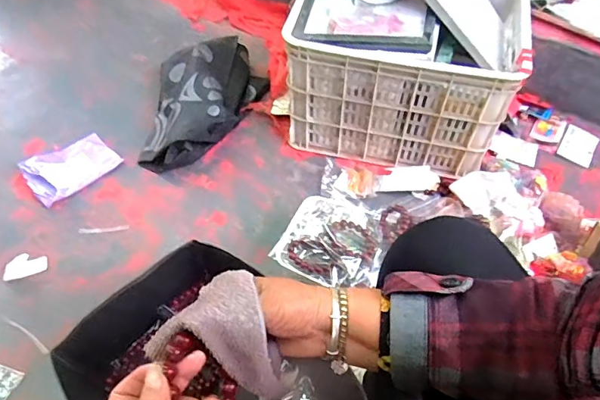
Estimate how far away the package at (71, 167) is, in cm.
109.3
